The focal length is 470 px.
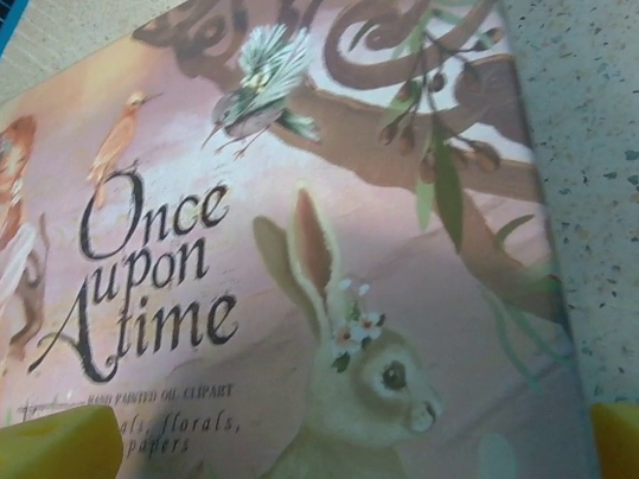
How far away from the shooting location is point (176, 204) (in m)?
0.128

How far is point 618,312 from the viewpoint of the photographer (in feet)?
0.440

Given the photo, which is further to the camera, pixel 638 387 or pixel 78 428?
pixel 638 387

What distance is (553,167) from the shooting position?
159mm

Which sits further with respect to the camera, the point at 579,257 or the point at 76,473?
the point at 579,257

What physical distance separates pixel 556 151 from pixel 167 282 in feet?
0.444

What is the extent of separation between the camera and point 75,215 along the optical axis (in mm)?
150

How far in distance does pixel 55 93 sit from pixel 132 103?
1.86 inches

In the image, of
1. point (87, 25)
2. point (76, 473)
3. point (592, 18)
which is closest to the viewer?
point (76, 473)

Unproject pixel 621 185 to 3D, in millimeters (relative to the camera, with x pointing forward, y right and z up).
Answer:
(145, 98, 18)

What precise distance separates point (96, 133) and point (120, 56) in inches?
1.15

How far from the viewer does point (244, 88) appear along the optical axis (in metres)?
0.130

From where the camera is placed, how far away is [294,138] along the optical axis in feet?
0.383

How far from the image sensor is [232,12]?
0.466 ft

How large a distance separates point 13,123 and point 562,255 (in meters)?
0.210

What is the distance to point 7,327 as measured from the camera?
5.87 inches

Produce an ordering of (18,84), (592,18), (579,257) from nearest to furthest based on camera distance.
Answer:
(579,257)
(592,18)
(18,84)

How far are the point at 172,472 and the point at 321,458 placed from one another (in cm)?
3.5

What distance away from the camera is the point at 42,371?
5.25 inches

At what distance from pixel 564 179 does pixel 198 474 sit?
143 mm

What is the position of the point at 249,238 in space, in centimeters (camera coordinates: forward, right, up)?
(11.3, -1.7, 0.0)

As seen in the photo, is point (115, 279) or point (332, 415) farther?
point (115, 279)

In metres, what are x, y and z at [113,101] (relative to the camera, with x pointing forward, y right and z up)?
(0.160, -0.069, 0.046)
